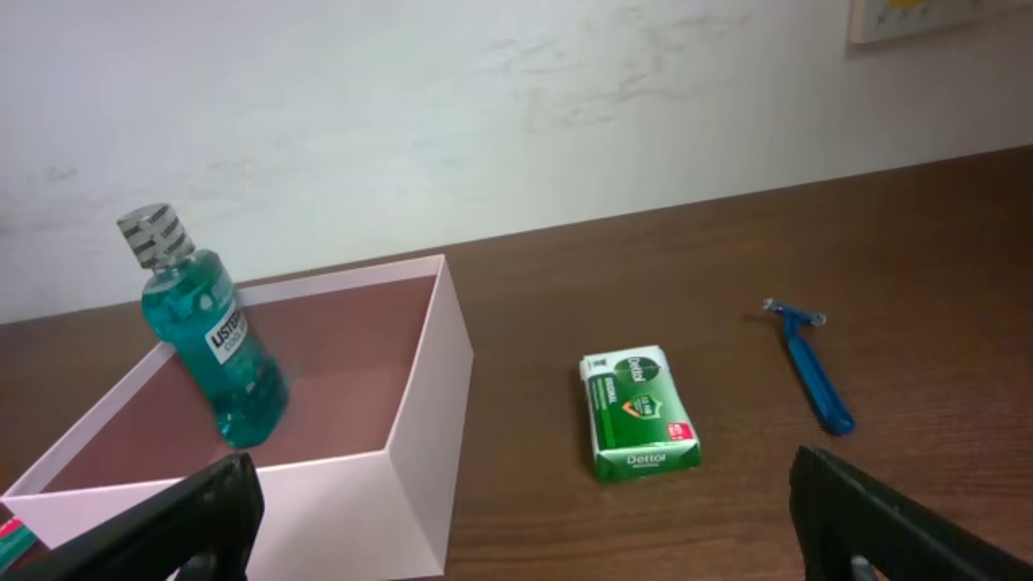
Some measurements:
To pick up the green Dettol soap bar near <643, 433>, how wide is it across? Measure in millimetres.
53 millimetres
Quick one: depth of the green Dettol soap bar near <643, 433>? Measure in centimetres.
28.9 centimetres
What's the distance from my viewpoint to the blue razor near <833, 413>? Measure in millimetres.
297 millimetres
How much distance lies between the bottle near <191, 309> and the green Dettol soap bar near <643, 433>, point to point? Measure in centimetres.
28.5 centimetres
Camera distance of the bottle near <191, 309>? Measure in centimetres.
32.8 centimetres
